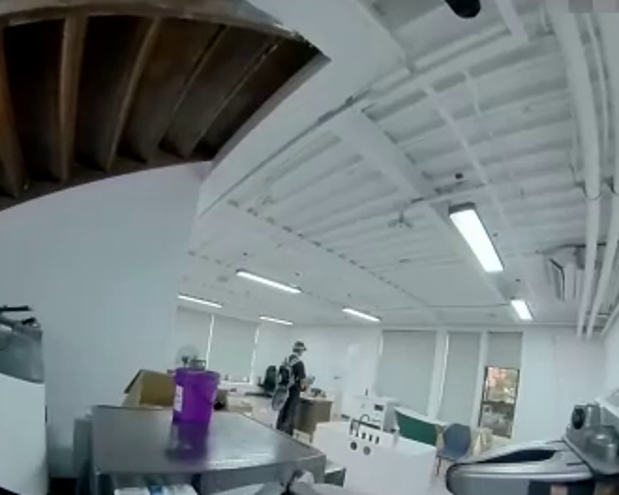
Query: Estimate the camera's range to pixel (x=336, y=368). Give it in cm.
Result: approximately 606.7 cm
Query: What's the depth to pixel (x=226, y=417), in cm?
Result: approximately 90.8 cm
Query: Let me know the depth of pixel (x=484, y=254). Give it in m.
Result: approximately 2.415 m
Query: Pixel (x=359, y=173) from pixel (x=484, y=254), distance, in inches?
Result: approximately 51.5 in
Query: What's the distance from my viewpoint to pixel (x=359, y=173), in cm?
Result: approximately 236.2 cm
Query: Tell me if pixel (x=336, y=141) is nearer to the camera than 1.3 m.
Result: no
